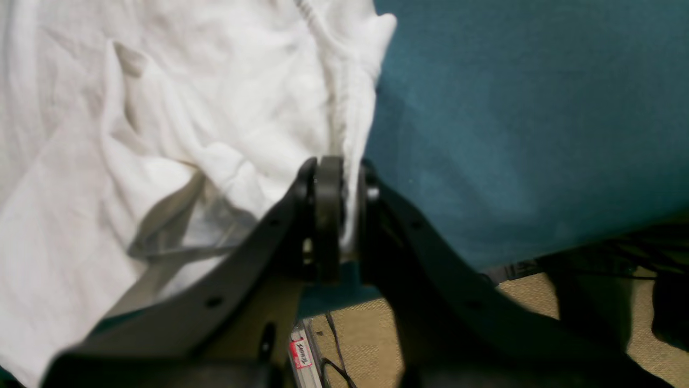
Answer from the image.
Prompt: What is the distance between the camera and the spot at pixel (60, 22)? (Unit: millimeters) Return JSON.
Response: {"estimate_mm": 162}

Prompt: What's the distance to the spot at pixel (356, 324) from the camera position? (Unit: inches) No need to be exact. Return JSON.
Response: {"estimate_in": 34}

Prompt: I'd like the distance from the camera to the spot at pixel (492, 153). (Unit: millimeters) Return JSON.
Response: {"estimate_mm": 143}

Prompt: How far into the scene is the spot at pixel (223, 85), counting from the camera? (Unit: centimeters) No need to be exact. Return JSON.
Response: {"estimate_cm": 14}

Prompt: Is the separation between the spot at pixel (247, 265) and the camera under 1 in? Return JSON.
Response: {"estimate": false}

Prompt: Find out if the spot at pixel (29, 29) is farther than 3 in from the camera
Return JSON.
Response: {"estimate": true}

